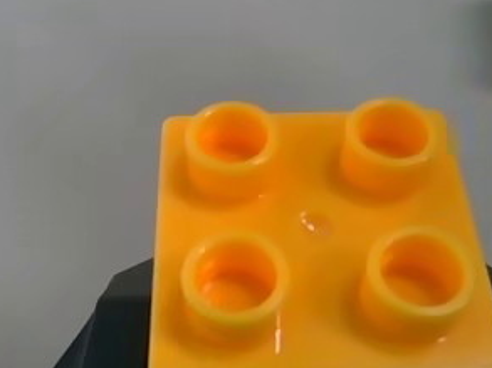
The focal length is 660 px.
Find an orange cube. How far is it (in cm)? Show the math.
Pixel: (326, 335)
Opposite edges: (153, 298), (491, 291)
Size in the image = sqrt((491 - 153)**2 + (298 - 291)**2) = 338 px
Real size ~ 3.5 cm
Depth = focal length * real size / size in the image = 660 * 3.5 / 338 = 6.8 cm
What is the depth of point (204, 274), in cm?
6.6
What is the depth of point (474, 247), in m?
0.071
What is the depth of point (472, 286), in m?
0.063
